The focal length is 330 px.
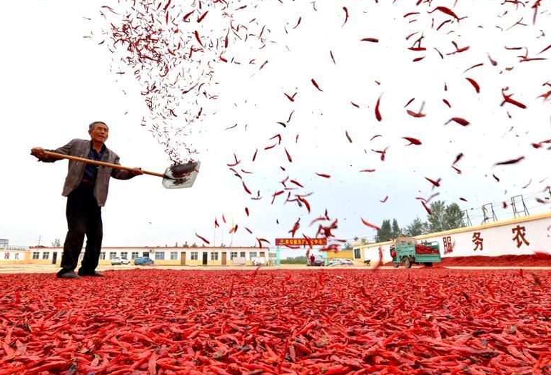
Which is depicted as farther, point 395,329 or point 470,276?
point 470,276

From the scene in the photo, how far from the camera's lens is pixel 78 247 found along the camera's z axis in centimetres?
547

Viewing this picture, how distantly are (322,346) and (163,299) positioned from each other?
6.63 ft

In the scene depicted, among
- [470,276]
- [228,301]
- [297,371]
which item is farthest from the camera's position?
[470,276]

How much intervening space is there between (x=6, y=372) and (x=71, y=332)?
2.18ft

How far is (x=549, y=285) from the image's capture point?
3880 millimetres

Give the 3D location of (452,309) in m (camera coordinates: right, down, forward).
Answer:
(1.49, 1.02, 2.66)

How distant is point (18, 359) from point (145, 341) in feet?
1.92

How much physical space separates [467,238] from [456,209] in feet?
145

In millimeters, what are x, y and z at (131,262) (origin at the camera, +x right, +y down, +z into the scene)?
(-24211, 12866, 56597)

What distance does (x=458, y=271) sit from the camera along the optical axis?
9814mm

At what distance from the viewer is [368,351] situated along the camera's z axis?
1.71 m

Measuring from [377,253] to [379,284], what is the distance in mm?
41193

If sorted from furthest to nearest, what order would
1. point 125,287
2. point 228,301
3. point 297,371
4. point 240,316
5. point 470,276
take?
point 470,276 > point 125,287 > point 228,301 > point 240,316 > point 297,371

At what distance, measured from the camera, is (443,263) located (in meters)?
24.2

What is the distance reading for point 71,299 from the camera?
127 inches

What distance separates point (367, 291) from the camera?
12.4 feet

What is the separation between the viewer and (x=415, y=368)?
1.51 metres

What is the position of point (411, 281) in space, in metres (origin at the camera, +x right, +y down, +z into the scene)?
(2.10, 1.47, 4.94)

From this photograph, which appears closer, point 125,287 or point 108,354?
point 108,354

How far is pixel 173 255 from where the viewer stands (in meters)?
60.9

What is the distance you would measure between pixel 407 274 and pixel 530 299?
183 inches
